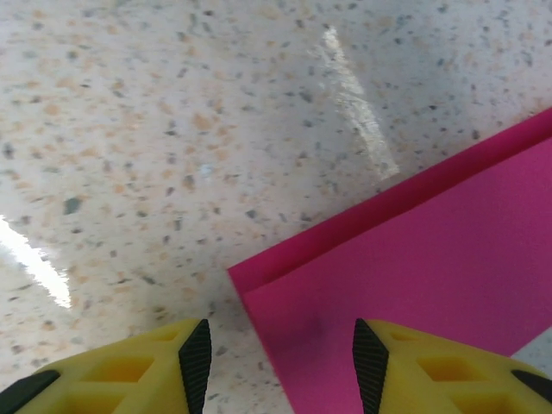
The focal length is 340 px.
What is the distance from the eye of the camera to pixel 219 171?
0.10 m

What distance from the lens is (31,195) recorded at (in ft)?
0.28

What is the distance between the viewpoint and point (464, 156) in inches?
4.99

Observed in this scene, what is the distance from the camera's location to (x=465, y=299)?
134 mm

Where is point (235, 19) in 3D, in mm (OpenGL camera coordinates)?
(-12, 53, -94)

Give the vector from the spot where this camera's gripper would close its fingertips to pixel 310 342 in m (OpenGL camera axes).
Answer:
(0.010, -0.010, -0.020)

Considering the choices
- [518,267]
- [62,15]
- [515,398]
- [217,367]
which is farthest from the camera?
[518,267]

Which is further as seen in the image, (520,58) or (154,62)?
(520,58)

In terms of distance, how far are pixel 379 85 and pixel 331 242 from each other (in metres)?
0.05

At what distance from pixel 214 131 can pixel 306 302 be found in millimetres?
61

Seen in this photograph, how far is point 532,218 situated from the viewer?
0.14 metres

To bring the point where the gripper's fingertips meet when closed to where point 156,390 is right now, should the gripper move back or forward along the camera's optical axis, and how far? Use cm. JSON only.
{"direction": "back", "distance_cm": 3.6}

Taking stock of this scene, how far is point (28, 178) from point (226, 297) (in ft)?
0.21

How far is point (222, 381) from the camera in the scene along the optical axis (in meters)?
0.11

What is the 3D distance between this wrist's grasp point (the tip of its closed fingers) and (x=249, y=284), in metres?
0.02

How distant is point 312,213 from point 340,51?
0.05m

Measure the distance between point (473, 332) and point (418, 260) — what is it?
48 millimetres

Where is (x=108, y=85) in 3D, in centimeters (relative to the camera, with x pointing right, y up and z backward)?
(-4.4, 3.2, -8.6)

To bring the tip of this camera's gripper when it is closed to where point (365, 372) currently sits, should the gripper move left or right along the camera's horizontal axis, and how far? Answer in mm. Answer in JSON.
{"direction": "right", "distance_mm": 20}

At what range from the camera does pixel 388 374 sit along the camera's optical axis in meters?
0.07

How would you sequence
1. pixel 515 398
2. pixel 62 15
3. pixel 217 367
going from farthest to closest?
pixel 217 367 → pixel 62 15 → pixel 515 398

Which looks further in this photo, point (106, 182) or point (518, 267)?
point (518, 267)

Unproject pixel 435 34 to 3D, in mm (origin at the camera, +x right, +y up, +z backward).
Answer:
(54, 60, -115)

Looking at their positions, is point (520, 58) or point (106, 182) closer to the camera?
point (106, 182)

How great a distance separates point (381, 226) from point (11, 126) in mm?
108

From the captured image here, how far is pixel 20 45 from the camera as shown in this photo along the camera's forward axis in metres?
0.08

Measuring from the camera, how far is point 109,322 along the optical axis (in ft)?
0.31
